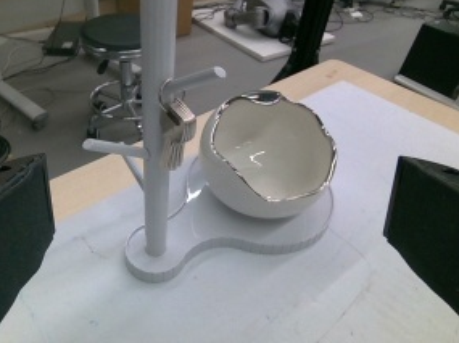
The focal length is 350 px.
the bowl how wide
128 millimetres
